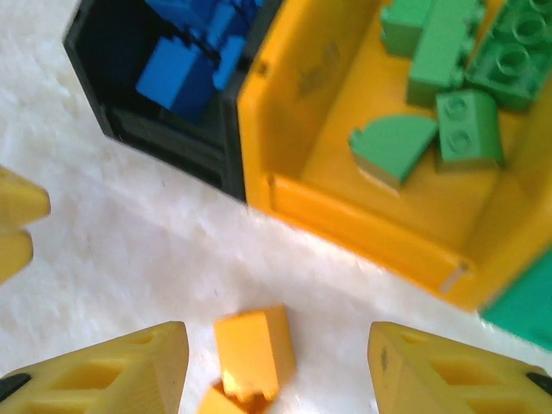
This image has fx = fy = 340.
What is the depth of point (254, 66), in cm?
14.1
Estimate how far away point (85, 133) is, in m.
0.280
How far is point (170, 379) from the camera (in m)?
0.080
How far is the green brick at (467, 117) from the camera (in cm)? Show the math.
Physical size ≈ 3.6 cm
Edges: (466, 90), (471, 167)
Apparent size = sqrt((471 - 466)^2 + (167 - 90)^2) = 77 px
Distance = focal length * physical size / apparent size = 340 * 3.6 / 77 = 15.9 cm
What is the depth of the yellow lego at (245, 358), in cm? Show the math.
Physical size ≈ 4.2 cm
Edges: (220, 364), (292, 349)
Apparent size = sqrt((292 - 220)^2 + (364 - 349)^2) = 74 px
Distance = focal length * physical size / apparent size = 340 * 4.2 / 74 = 19.3 cm
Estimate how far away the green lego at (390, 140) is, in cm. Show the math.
Physical size ≈ 2.9 cm
Edges: (368, 125), (418, 159)
Apparent size = sqrt((418 - 368)^2 + (159 - 125)^2) = 60 px
Distance = focal length * physical size / apparent size = 340 * 2.9 / 60 = 16.4 cm
